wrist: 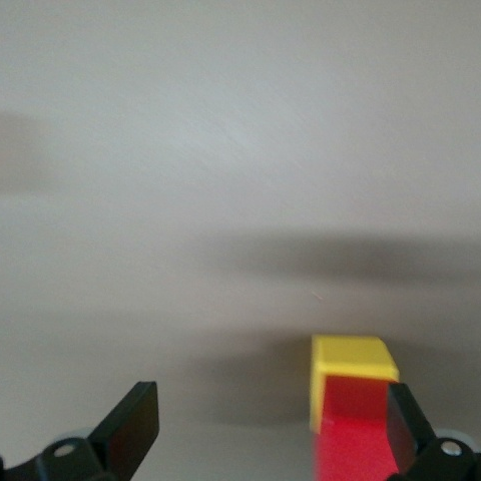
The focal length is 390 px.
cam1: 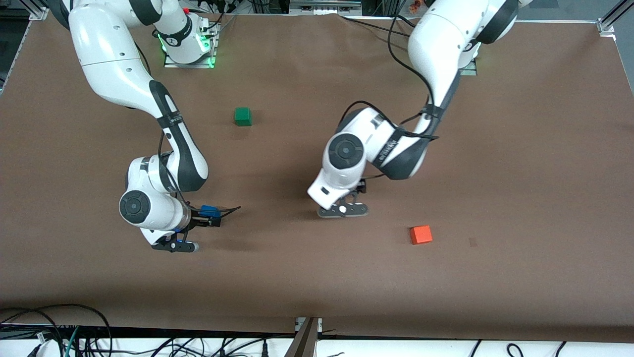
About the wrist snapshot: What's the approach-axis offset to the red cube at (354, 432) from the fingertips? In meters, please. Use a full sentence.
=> The along-axis distance from the fingertips to the red cube at (354, 432) works out to 0.043 metres.
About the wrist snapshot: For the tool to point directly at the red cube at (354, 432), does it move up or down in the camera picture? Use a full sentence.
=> From the wrist cam's viewpoint, getting the tool on the red cube at (354, 432) means going down.
